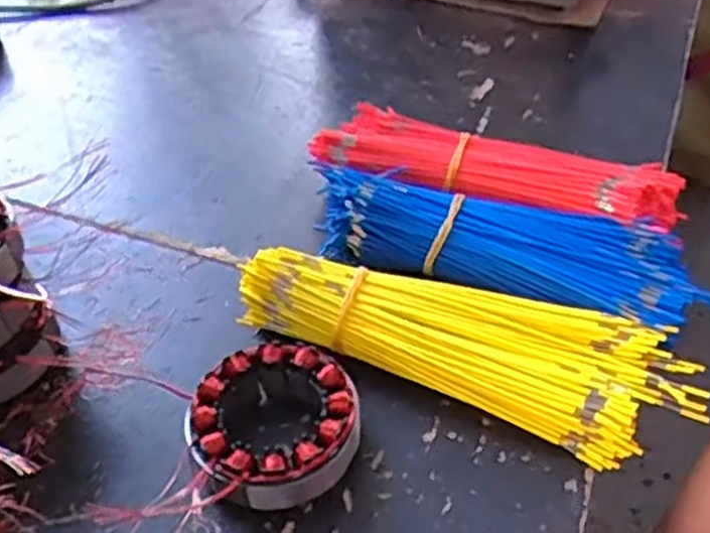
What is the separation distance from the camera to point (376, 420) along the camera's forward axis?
0.45m

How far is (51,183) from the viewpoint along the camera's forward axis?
0.61 m

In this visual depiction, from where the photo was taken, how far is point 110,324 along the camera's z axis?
0.51 metres

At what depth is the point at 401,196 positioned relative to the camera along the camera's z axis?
52.8cm

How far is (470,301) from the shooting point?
471 millimetres

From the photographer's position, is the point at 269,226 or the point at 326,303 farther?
the point at 269,226

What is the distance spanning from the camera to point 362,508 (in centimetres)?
41.3

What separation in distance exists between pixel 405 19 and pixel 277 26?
130 millimetres

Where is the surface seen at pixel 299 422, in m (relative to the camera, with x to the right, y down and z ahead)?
(-0.031, 0.089, 0.455)

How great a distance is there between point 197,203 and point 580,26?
448mm

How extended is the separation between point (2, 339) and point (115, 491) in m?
0.10

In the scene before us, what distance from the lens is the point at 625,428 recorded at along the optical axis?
418mm

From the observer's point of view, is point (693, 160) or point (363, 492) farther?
point (693, 160)

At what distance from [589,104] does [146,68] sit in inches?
16.07

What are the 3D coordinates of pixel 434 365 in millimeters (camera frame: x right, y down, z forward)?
(45, 56, 449)

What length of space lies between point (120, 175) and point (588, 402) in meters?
0.39

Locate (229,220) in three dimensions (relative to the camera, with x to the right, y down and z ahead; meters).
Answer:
(-0.091, -0.033, 0.581)

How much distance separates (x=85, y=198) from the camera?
0.60m

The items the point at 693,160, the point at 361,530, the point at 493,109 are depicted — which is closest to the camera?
the point at 361,530

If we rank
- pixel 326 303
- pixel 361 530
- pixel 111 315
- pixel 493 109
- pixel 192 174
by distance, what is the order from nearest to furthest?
pixel 361 530
pixel 326 303
pixel 111 315
pixel 192 174
pixel 493 109

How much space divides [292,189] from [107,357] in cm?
19.1

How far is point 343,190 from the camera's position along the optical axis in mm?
526
